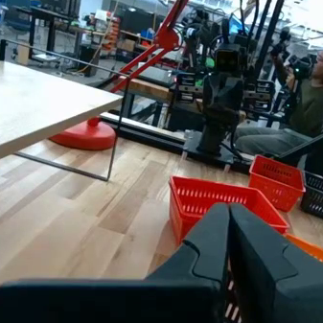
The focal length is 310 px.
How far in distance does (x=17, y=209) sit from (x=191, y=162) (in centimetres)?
41.4

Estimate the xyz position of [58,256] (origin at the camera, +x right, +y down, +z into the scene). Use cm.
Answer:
(-11.0, 10.4, 35.4)

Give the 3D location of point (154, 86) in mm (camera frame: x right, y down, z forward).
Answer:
(-33, -438, 1846)

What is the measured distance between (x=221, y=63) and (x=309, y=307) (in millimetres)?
647

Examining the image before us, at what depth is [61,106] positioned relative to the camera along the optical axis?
0.352 metres

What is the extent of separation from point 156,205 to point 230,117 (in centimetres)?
32.0

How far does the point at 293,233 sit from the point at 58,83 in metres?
0.451

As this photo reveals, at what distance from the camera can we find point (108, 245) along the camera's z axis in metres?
0.389

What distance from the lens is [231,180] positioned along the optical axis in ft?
2.254

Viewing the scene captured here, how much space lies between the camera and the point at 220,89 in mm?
658

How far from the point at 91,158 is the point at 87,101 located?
9.06 inches

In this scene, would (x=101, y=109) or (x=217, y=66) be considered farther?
(x=217, y=66)

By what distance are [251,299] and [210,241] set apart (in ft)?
0.058

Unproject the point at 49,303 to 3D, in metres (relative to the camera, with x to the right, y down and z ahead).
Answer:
(-0.012, 0.016, 0.036)

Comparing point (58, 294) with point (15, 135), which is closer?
point (58, 294)

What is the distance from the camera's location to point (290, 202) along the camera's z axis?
0.583 meters

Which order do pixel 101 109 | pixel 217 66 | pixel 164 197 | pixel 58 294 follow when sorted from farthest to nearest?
pixel 217 66 → pixel 164 197 → pixel 101 109 → pixel 58 294

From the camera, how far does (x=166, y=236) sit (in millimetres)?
432

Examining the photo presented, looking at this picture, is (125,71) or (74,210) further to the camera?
(125,71)

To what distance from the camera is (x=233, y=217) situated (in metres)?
0.088

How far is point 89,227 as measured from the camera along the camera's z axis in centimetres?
41.5

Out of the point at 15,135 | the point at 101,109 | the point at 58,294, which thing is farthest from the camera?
the point at 101,109

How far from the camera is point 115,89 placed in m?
0.706
